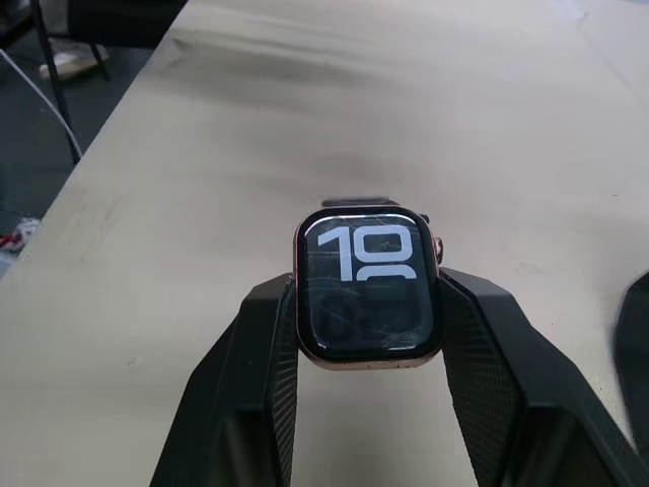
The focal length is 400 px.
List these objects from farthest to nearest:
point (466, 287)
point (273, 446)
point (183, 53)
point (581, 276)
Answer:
point (183, 53) > point (581, 276) > point (466, 287) > point (273, 446)

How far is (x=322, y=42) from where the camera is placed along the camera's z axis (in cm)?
30.1

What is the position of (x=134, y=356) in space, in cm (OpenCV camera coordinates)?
(-6.3, 3.9, 13.4)

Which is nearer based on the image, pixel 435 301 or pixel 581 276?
pixel 435 301

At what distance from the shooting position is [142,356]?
13.5 centimetres

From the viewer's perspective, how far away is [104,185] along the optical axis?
0.599 feet

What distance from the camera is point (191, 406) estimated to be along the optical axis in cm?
6.1

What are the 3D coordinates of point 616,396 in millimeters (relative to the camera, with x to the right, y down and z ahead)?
(114, 60, 153)

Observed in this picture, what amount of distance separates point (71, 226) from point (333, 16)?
274 mm

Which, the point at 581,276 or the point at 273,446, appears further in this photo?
the point at 581,276

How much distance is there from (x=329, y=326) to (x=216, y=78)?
0.212 m

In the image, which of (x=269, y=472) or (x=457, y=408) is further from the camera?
(x=457, y=408)

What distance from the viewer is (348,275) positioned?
0.095 m

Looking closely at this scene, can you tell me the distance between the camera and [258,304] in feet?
0.268

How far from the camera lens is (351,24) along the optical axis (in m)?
0.329

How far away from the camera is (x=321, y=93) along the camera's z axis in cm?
25.4

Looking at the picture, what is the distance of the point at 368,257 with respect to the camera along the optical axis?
0.319 ft

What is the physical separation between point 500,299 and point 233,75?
232 mm

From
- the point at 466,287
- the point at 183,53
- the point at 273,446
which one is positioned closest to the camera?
the point at 273,446

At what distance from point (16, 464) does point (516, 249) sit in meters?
0.205

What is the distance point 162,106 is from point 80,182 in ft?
0.229

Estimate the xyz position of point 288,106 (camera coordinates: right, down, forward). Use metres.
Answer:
(-0.020, -0.081, 0.240)

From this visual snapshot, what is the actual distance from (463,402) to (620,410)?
0.114 metres
